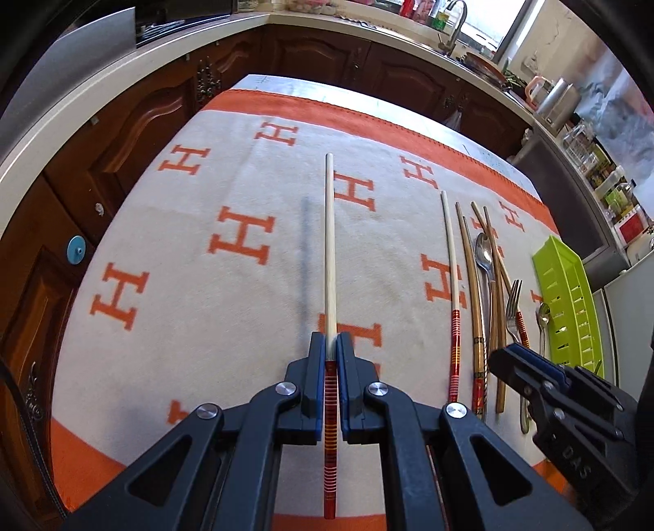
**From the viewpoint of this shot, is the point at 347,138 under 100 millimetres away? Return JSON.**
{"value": false}

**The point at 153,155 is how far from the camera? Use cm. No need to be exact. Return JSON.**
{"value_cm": 32}

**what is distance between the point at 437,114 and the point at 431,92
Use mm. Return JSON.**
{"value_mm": 98}

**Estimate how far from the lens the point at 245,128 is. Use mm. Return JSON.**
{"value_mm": 245}

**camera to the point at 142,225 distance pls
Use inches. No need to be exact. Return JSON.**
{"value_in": 7}

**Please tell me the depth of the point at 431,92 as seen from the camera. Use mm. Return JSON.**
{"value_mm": 670}

